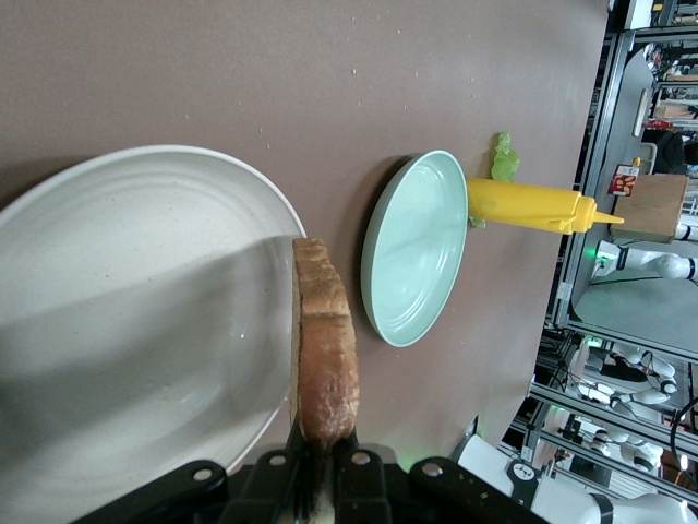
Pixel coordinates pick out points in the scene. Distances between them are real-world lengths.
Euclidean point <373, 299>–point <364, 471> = 11 inches
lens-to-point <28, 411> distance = 7 inches
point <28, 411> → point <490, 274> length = 27 inches
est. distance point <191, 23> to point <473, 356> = 27 inches
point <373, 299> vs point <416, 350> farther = point <416, 350>
